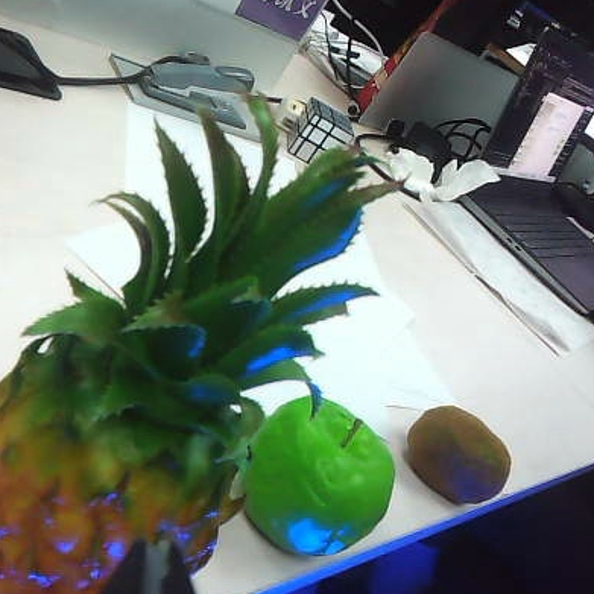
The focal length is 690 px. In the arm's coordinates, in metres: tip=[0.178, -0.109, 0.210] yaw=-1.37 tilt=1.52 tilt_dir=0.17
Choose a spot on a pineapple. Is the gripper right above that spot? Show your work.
Pineapple: pixel (79, 518)
Spot straight below the gripper: below the image
Offset right in the image ≈ 0.010 m
Offset up in the image ≈ 0.078 m
Image right, in the arm's axes = (cos(yaw), sin(yaw)) = (cos(-1.37), sin(-1.37)) = (0.199, -0.980)
Image up, in the arm's axes = (-sin(yaw), cos(yaw)) = (0.980, 0.199)
Move = offset right · image right + offset up · image up = 0.010 · (0.199, -0.980) + 0.078 · (0.980, 0.199) = (0.078, 0.006) m
Goal = tip + move = (0.178, -0.109) + (0.078, 0.006) = (0.256, -0.103) m
Distance to move = √(0.078² + 0.006²) = 0.078 m
Lined up (within 0.02 m)? 0.078 ≥ 0.02, so no
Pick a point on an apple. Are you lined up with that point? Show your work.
Apple: pixel (321, 479)
Spot straight below the gripper: below the image
Offset right in the image ≈ 0.131 m
Offset up in the image ≈ 0.170 m
Image right, in the arm's axes = (cos(yaw), sin(yaw)) = (cos(-1.37), sin(-1.37)) = (0.199, -0.980)
Image up, in the arm's axes = (-sin(yaw), cos(yaw)) = (0.980, 0.199)
Move = offset right · image right + offset up · image up = 0.131 · (0.199, -0.980) + 0.170 · (0.980, 0.199) = (0.193, -0.095) m
Goal = tip + move = (0.178, -0.109) + (0.193, -0.095) = (0.371, -0.204) m
Distance to move = √(0.193² + (-0.095)²) = 0.215 m
Lined up (within 0.02 m)? 0.215 ≥ 0.02, so no
